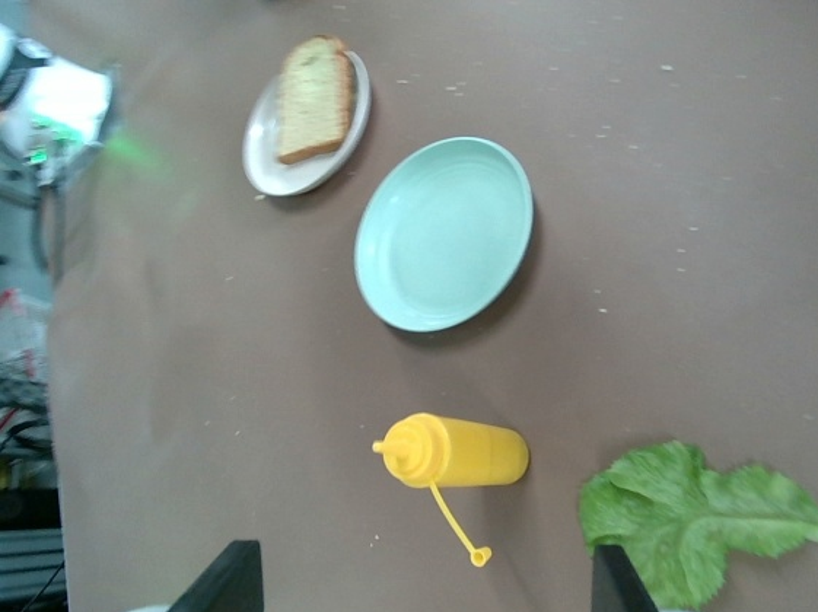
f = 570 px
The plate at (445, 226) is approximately 20 centimeters in width.
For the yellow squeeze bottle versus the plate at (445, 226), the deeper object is the plate.
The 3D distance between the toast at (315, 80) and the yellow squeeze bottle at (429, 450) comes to 53 centimeters.
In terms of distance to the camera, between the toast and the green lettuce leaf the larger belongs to the toast.
